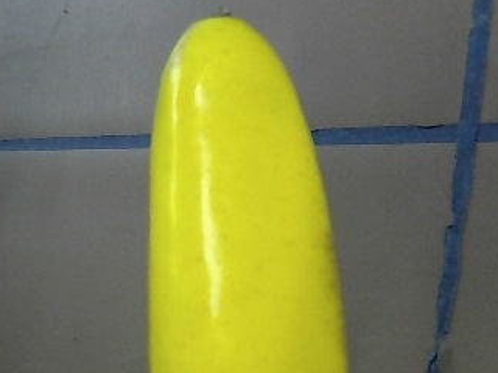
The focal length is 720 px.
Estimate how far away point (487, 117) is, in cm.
35.9
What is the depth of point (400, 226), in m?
0.37
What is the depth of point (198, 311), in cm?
12.3
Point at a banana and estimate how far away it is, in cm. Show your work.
Location: (248, 342)
Edge pixels: (150, 320), (343, 313)
Size in pixels = √((343 - 150)² + (320 - 313)²) = 193 px
True size ≈ 3.5 cm
Distance from the camera = focal length · true size / size in pixels = 720 · 3.5 / 193 = 13.1 cm
